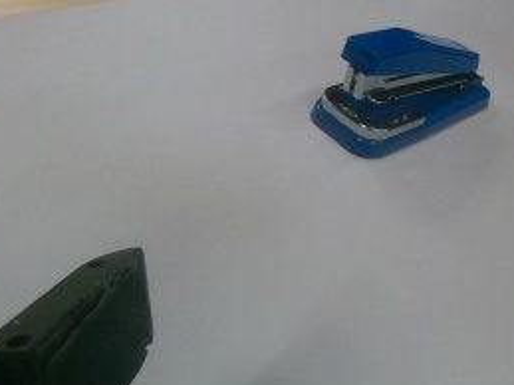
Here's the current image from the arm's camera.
The span of the stapler @ (409,92) along its longest direction is 11 cm.
From the image, the width of the stapler @ (409,92) is estimated at 7 cm.
